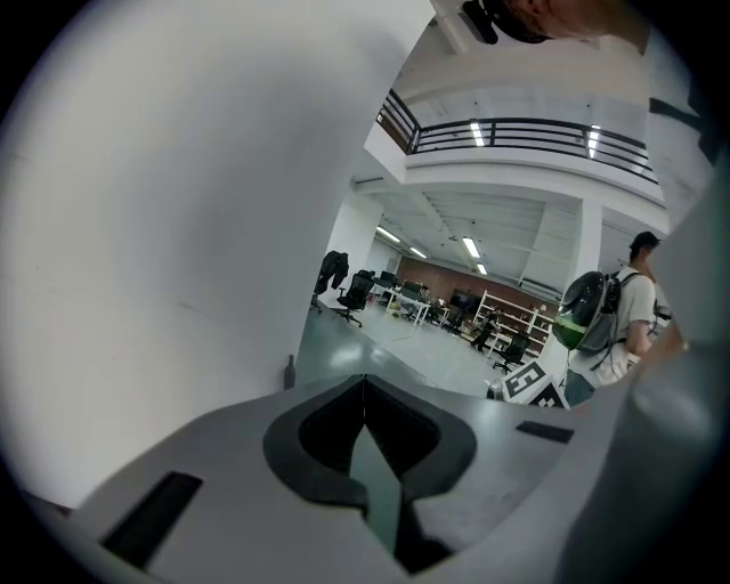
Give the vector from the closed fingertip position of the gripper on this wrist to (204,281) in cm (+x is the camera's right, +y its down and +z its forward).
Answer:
(-18.4, -6.6, 4.2)

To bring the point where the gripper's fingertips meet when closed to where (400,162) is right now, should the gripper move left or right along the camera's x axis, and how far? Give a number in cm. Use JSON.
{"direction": "right", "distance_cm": 54.3}

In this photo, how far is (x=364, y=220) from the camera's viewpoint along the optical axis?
3.73 metres

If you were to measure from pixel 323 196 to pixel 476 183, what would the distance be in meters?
2.23

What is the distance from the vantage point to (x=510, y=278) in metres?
4.44

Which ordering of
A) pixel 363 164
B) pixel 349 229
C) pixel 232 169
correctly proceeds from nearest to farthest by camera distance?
pixel 232 169 → pixel 363 164 → pixel 349 229

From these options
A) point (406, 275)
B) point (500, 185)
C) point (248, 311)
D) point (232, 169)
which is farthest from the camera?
point (406, 275)

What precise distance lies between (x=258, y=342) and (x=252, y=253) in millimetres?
124

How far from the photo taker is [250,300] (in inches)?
7.73

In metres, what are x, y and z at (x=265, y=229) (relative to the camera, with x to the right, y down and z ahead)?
(-0.116, -0.075, 0.183)

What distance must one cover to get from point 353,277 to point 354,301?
1.874ft

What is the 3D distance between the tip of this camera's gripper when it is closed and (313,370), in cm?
174.9

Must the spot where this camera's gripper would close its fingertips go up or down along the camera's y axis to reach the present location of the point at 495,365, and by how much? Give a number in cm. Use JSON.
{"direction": "down", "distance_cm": 172.0}

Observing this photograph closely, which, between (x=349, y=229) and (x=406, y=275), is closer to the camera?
(x=349, y=229)

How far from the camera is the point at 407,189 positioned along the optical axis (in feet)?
7.80

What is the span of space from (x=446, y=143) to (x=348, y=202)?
210.3cm

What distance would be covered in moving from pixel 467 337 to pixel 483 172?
16.208 feet

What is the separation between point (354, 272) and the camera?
4.04 m

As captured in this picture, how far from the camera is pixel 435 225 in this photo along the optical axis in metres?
3.49

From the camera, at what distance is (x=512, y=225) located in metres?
2.36

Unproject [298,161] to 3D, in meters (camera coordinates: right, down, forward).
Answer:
(-0.081, -0.165, 0.178)

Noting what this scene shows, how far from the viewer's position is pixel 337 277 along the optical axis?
110.99 inches

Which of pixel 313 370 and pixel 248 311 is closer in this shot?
pixel 248 311

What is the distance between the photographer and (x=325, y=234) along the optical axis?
24.2 cm

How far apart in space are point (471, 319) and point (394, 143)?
529.1cm

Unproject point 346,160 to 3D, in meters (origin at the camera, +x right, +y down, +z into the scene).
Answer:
(-0.025, -0.198, 0.219)

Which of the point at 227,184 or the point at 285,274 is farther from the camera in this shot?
the point at 285,274
